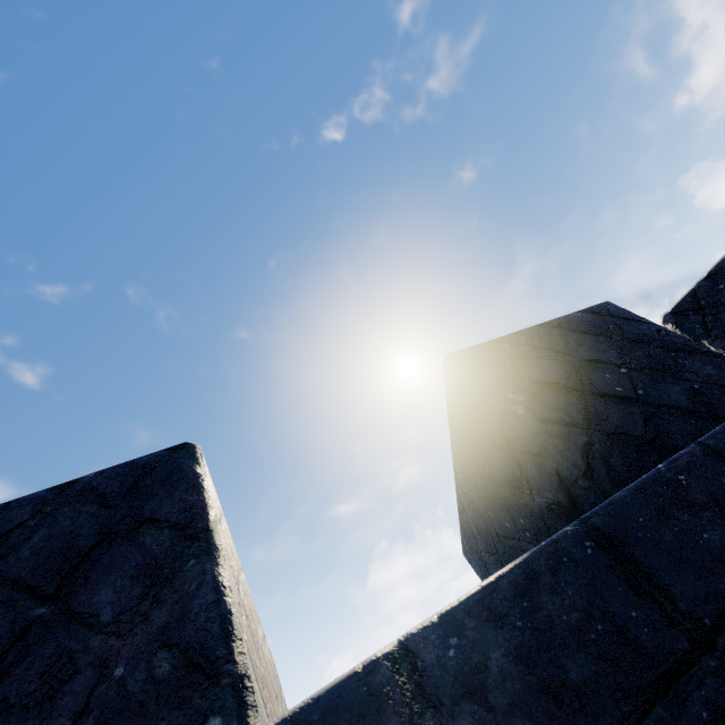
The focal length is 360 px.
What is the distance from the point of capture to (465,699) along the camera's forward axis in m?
0.62

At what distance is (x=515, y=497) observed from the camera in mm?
1647

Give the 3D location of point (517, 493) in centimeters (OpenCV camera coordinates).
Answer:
(70, 59, 163)

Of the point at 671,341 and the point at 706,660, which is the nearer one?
the point at 706,660

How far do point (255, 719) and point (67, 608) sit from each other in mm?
572

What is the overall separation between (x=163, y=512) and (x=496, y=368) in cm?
150

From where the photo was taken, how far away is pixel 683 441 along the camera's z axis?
144 centimetres

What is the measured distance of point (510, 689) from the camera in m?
0.63

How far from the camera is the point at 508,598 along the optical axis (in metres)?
0.74

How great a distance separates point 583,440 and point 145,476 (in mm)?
1645

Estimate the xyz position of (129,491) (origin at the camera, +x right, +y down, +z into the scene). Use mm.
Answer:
(-785, 433, 1222)

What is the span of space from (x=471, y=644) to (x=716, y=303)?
345 centimetres

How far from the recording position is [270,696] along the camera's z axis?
1139 millimetres

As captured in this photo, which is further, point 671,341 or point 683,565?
point 671,341

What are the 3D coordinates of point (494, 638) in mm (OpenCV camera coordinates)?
(251, 524, 688)

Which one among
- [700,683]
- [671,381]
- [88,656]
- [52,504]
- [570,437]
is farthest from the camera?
[671,381]

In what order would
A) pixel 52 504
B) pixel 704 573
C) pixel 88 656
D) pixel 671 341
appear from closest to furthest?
pixel 704 573 < pixel 88 656 < pixel 52 504 < pixel 671 341

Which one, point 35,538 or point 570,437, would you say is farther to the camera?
point 570,437

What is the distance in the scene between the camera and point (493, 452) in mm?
1704

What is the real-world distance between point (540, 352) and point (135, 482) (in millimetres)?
1884

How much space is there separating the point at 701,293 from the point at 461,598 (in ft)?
11.3

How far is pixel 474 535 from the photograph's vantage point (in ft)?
6.78

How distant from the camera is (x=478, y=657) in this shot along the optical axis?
0.67m
